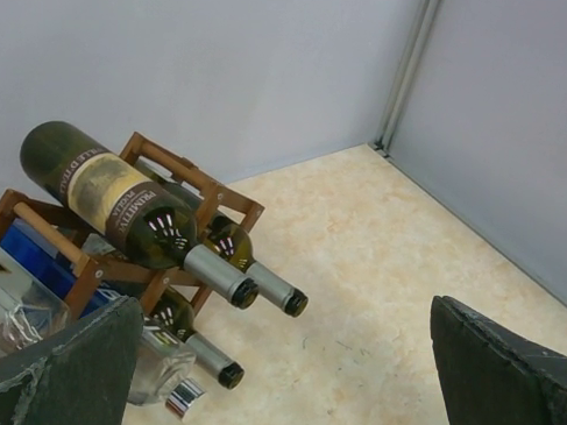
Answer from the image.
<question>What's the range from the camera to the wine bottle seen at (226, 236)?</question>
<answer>55.9 cm from the camera.</answer>
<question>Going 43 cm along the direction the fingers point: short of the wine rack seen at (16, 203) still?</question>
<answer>No.</answer>
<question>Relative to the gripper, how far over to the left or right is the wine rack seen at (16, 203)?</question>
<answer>24.9 cm left.</answer>
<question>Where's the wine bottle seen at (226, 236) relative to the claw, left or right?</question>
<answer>The answer is left.</answer>
